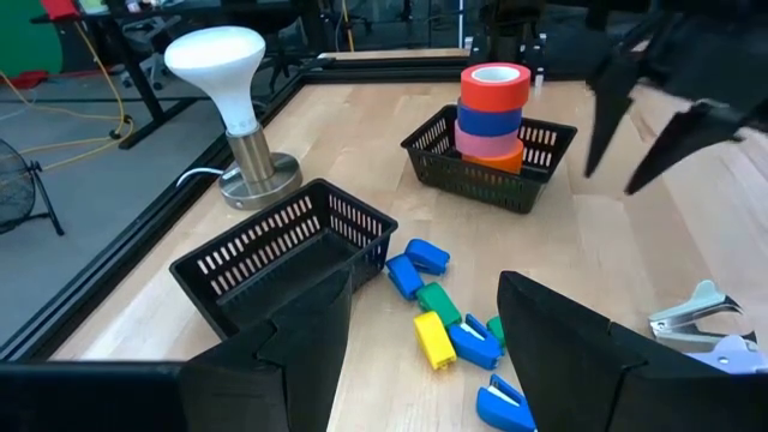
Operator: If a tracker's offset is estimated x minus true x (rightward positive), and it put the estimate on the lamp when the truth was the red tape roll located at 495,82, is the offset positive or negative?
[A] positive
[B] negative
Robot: [B]
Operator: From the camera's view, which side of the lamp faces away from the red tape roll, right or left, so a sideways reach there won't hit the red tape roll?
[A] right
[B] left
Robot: [B]
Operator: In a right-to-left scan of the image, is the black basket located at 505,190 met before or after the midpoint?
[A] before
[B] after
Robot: [A]
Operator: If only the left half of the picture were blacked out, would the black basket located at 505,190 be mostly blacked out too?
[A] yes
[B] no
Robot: [B]
